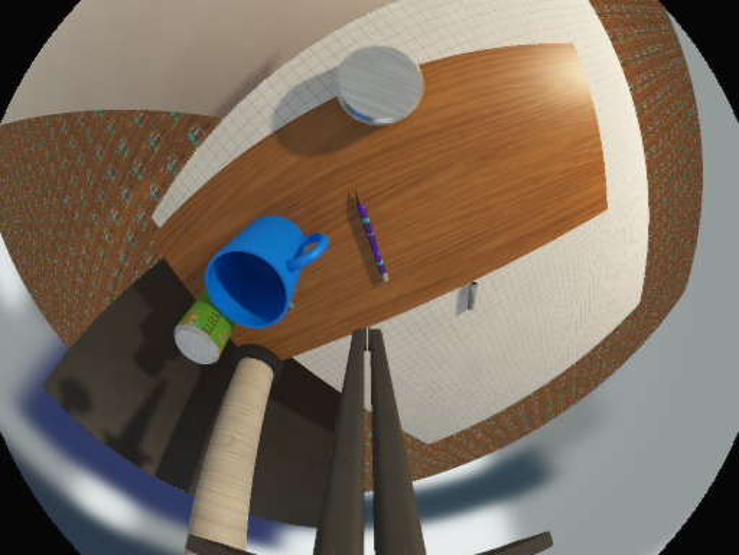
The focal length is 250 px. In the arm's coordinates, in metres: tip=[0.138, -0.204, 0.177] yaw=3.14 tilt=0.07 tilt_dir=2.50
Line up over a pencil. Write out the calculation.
Pencil: at (371, 237)
Where the gripper would land: (358, 232)
Gap right in the image ≈ 0.014 m
Gap up in the image ≈ -0.004 m
Image right, in the arm's axes = (cos(yaw), sin(yaw)) = (cos(3.14), sin(3.14)) = (-1.000, 0.002)
Image up, in the arm's axes = (-sin(yaw), cos(yaw)) = (-0.002, -1.000)
Move = gap right × image right + gap up × image up = 0.014 × (-1.000, 0.002) + (-0.004) × (-0.002, -1.000) = (-0.014, 0.004) m
New position = tip + move = (0.138, -0.204) + (-0.014, 0.004) = (0.124, -0.200) m
Distance to move = √((-0.014)² + 0.004²) = 0.015 m
Lined up already (within 0.02 m)? 0.015 < 0.02, so yes
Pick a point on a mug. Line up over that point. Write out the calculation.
Mug: at (254, 281)
Where the gripper would land: (358, 232)
Gap right in the image ≈ -0.130 m
Gap up in the image ≈ -0.046 m
Image right, in the arm's axes = (cos(yaw), sin(yaw)) = (cos(3.14), sin(3.14)) = (-1.000, 0.002)
Image up, in the arm's axes = (-sin(yaw), cos(yaw)) = (-0.002, -1.000)
Move = gap right × image right + gap up × image up = -0.130 × (-1.000, 0.002) + (-0.046) × (-0.002, -1.000) = (0.130, 0.046) m
New position = tip + move = (0.138, -0.204) + (0.130, 0.046) = (0.268, -0.158) m
Distance to move = √(0.130² + 0.046²) = 0.138 m
Lined up already (within 0.02 m)? 0.138 ≥ 0.02, so no
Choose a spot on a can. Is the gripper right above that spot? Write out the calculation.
Can: at (202, 331)
Where the gripper would land: (358, 232)
Gap right in the image ≈ -0.147 m
Gap up in the image ≈ -0.038 m
Image right, in the arm's axes = (cos(yaw), sin(yaw)) = (cos(3.14), sin(3.14)) = (-1.000, 0.002)
Image up, in the arm's axes = (-sin(yaw), cos(yaw)) = (-0.002, -1.000)
Move = gap right × image right + gap up × image up = -0.147 × (-1.000, 0.002) + (-0.038) × (-0.002, -1.000) = (0.147, 0.038) m
New position = tip + move = (0.138, -0.204) + (0.147, 0.038) = (0.285, -0.166) m
Distance to move = √(0.147² + 0.038²) = 0.152 m
Lined up (within 0.02 m)? 0.152 ≥ 0.02, so no
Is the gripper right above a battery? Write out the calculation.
Battery: at (472, 295)
Where the gripper would land: (358, 232)
Gap right in the image ≈ 0.159 m
Gap up in the image ≈ -0.090 m
Image right, in the arm's axes = (cos(yaw), sin(yaw)) = (cos(3.14), sin(3.14)) = (-1.000, 0.002)
Image up, in the arm's axes = (-sin(yaw), cos(yaw)) = (-0.002, -1.000)
Move = gap right × image right + gap up × image up = 0.159 × (-1.000, 0.002) + (-0.090) × (-0.002, -1.000) = (-0.159, 0.090) m
New position = tip + move = (0.138, -0.204) + (-0.159, 0.090) = (-0.021, -0.114) m
Distance to move = √((-0.159)² + 0.090²) = 0.183 m
Lined up (within 0.02 m)? 0.183 ≥ 0.02, so no
